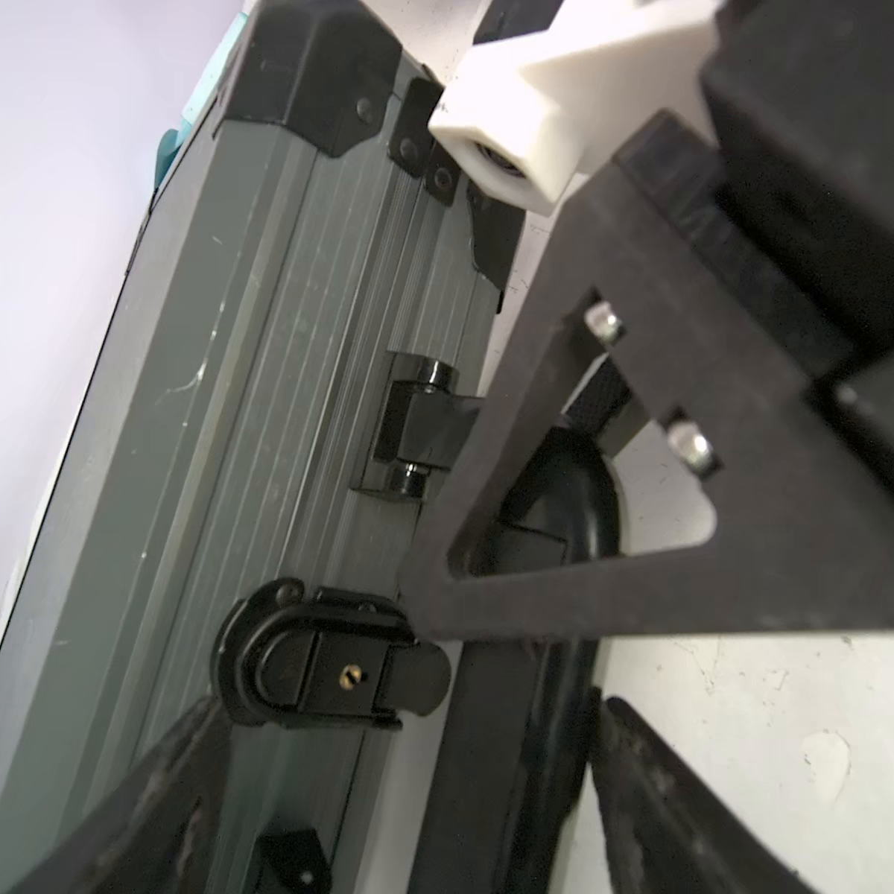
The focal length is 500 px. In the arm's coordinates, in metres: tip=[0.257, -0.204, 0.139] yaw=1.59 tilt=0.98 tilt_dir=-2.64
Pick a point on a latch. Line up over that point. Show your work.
Latch: pixel (325, 671)
Where the gripper would land: (443, 718)
Error right in the image ≈ -0.029 m
Error up in the image ≈ 0.008 m
Image right, in the arm's axes = (cos(yaw), sin(yaw)) = (cos(1.59), sin(1.59)) = (-0.019, 1.000)
Image up, in the arm's axes = (-sin(yaw), cos(yaw)) = (-1.000, -0.019)
Move = error right × image right + error up × image up = -0.029 × (-0.019, 1.000) + 0.008 × (-1.000, -0.019) = (-0.007, -0.029) m
Target = tip + move = (0.257, -0.204) + (-0.007, -0.029) = (0.250, -0.233) m
Distance to move = √((-0.007)² + (-0.029)²) = 0.030 m
Lined up already (within 0.02 m)? 0.030 ≥ 0.02, so no
